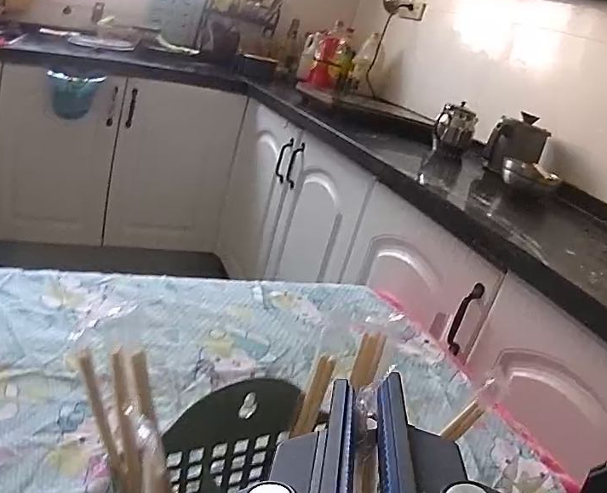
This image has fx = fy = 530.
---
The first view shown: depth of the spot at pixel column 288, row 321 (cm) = 67
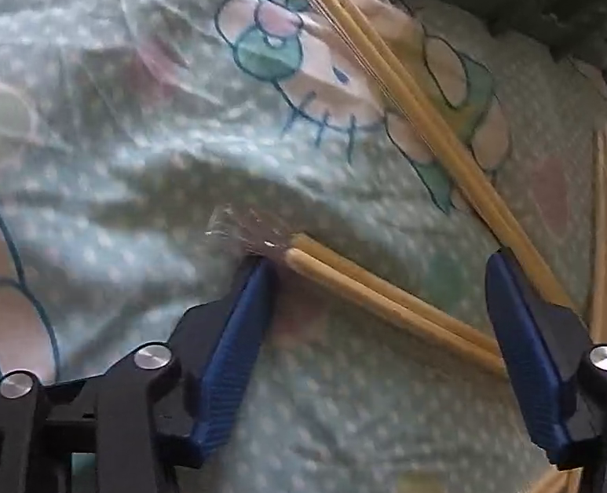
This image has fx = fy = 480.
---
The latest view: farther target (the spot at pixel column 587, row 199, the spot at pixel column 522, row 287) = spot at pixel column 587, row 199
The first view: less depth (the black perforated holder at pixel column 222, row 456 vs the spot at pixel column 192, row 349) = black perforated holder at pixel column 222, row 456
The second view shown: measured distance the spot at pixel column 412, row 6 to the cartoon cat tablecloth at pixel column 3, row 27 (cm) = 15
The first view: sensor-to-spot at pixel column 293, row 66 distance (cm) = 210
